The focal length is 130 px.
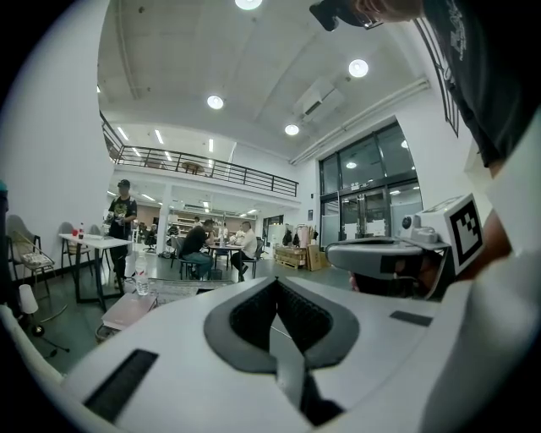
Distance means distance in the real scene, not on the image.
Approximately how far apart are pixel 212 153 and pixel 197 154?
0.978 metres

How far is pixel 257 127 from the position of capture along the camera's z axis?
16.469ft

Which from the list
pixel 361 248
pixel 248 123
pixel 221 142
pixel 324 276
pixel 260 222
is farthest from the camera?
pixel 260 222

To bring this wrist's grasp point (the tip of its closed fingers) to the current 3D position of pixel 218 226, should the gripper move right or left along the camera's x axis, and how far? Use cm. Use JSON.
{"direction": "left", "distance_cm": 209.7}

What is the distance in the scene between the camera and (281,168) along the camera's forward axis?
19.324 ft

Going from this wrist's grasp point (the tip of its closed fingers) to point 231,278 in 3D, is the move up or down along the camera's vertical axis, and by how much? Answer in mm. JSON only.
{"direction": "down", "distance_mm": 1290}

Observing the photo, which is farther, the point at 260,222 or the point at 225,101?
the point at 260,222

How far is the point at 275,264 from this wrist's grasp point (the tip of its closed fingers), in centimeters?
440.4

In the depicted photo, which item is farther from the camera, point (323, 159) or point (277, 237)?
point (277, 237)

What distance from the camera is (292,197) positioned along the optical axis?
5506mm

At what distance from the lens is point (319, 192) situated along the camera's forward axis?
5.086 m

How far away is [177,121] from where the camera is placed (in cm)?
359.4

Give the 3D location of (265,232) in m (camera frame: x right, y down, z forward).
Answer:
(-0.457, 0.980, 7.750)

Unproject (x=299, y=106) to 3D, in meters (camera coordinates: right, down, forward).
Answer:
(0.976, -3.965, 3.706)

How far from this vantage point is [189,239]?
2.052 meters

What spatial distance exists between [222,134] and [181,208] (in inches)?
130.96

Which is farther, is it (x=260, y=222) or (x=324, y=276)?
(x=260, y=222)

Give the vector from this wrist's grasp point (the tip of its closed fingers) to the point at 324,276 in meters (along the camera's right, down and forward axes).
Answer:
(1.339, 1.513, 2.913)

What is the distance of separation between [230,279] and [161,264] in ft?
6.231

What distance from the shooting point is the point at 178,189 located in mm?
4037

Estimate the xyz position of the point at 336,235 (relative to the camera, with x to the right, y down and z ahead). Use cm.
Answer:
(227.4, 68.6, 421.4)

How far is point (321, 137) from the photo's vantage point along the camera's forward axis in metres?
4.472

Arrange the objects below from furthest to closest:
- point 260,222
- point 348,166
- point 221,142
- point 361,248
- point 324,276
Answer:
point 260,222, point 221,142, point 348,166, point 324,276, point 361,248

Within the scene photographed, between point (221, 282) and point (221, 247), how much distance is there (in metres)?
1.428

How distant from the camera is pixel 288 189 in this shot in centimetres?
582.4

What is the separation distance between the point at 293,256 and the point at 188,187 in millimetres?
4118

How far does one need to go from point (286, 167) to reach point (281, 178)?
2.984 ft
